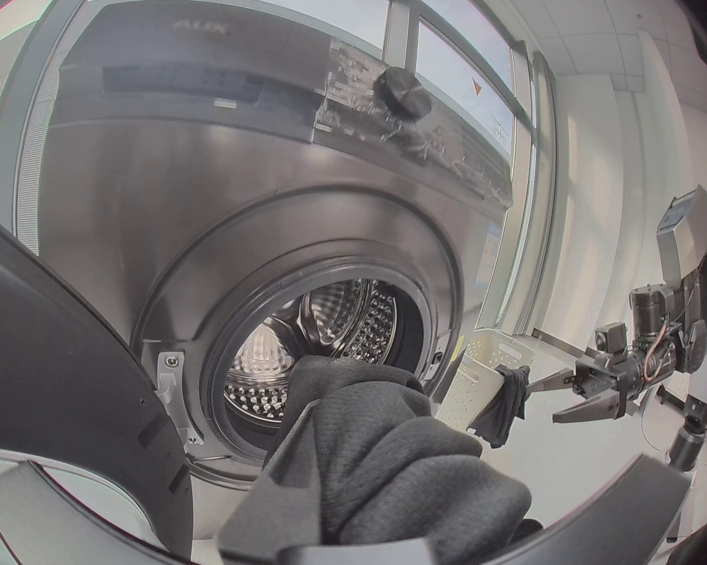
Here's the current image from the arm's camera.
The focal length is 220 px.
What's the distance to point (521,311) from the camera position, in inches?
70.7 inches
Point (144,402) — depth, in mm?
100 millimetres
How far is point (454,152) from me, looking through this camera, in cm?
23.8 centimetres
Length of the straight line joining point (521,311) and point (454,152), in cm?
215.5 centimetres
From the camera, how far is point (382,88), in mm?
169 millimetres
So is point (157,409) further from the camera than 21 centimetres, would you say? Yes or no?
no
